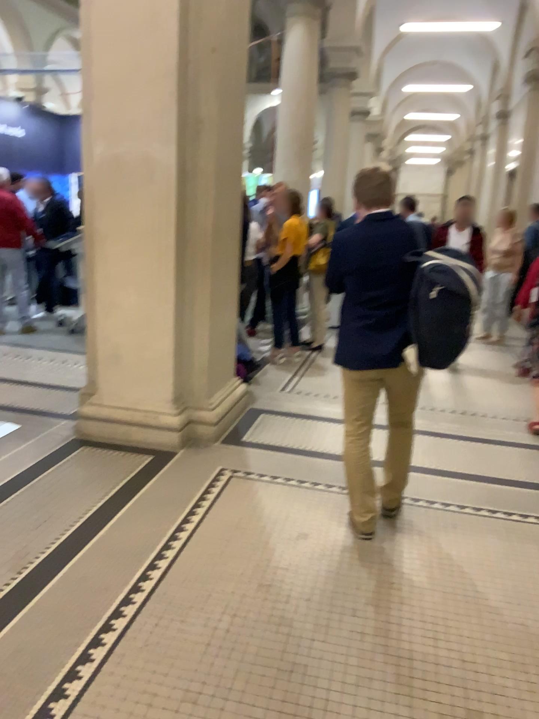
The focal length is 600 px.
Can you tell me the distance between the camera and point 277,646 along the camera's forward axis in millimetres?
2139

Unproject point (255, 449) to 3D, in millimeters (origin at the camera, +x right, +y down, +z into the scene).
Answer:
(-98, 590, 3871)

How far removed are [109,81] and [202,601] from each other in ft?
9.44

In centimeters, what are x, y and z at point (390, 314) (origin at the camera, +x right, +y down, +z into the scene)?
(53, -19, 266)

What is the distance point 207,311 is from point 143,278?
46cm

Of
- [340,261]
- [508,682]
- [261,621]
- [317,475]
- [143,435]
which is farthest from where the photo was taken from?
[143,435]

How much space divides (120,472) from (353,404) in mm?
1485

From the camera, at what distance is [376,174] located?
2.67 meters

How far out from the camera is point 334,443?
158 inches

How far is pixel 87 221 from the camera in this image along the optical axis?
12.3ft

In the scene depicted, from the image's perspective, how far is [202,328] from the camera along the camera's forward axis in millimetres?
3885

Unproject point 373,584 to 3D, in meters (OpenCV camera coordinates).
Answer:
(0.43, 0.95, 2.52)

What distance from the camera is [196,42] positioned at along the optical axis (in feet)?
11.5

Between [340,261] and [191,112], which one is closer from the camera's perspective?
[340,261]

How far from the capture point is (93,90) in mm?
3543

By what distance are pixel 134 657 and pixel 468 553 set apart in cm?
158

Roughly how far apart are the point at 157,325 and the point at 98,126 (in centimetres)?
123

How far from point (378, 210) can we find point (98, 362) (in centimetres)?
213

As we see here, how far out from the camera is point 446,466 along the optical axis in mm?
3775

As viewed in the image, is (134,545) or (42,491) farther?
(42,491)

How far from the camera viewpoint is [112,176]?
362 cm

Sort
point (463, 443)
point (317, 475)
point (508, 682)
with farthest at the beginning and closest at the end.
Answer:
point (463, 443), point (317, 475), point (508, 682)
